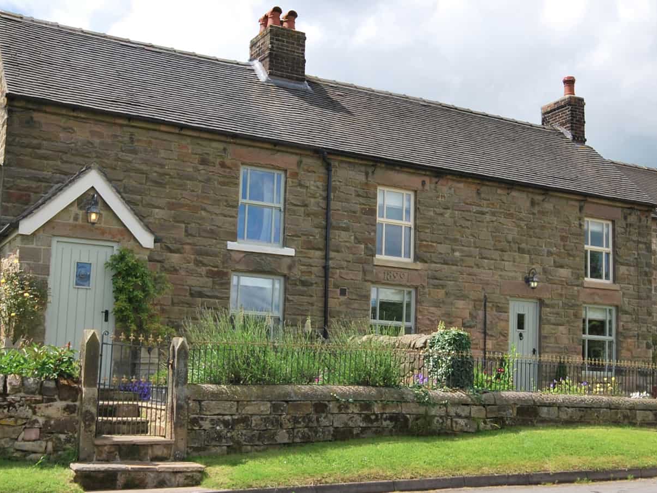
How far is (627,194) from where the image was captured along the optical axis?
867 inches

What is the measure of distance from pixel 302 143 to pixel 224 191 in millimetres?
1934

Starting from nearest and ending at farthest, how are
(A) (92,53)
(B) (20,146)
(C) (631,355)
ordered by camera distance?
(B) (20,146) → (A) (92,53) → (C) (631,355)

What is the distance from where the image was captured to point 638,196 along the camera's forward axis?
22.3 metres

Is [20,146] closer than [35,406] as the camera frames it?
No

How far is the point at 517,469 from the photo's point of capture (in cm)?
1145

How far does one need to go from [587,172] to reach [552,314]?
13.8 ft

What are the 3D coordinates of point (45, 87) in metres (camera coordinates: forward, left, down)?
(15.22, 4.93, -2.76)

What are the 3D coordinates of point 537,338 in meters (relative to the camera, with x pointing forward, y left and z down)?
(20.13, -4.75, 2.08)

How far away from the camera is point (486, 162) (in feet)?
66.8

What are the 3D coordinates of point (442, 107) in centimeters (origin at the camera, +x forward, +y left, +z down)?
(2241, -287, -352)

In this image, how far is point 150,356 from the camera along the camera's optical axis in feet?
42.7

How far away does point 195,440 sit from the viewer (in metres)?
10.7

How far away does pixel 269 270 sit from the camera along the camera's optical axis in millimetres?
16726

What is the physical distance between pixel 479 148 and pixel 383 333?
6839 mm

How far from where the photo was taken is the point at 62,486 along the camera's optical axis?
9056 millimetres

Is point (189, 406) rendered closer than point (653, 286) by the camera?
Yes

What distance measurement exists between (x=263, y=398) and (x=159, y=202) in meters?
5.77

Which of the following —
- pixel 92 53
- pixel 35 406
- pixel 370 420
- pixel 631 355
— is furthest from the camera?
pixel 631 355

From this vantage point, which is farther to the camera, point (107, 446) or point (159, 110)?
point (159, 110)

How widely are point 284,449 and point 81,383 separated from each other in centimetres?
276

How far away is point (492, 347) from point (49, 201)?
10.4 m

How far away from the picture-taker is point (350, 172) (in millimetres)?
18018
